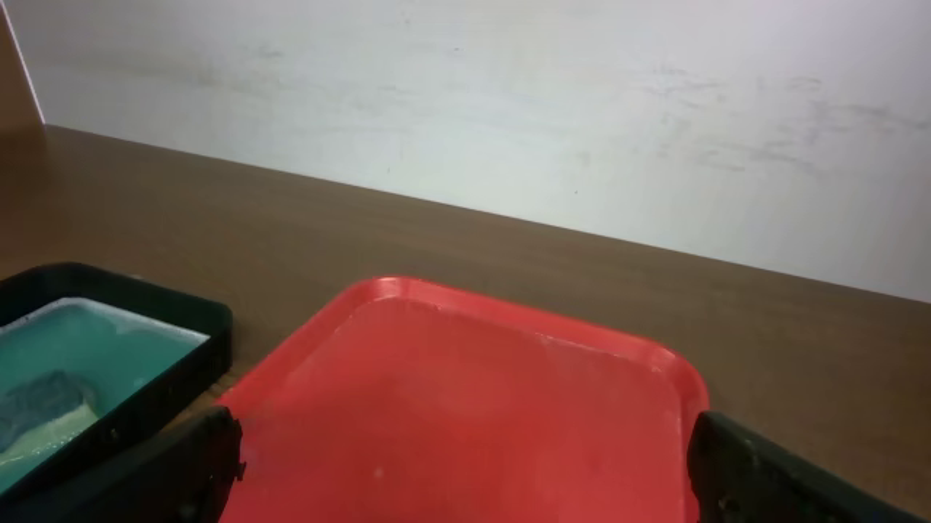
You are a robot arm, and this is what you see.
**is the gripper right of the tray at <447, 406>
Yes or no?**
Yes.

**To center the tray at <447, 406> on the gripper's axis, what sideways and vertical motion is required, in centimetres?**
1.1 cm to the left, 16.0 cm down.

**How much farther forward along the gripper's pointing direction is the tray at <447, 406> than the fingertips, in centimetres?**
Roughly 18.8 cm.

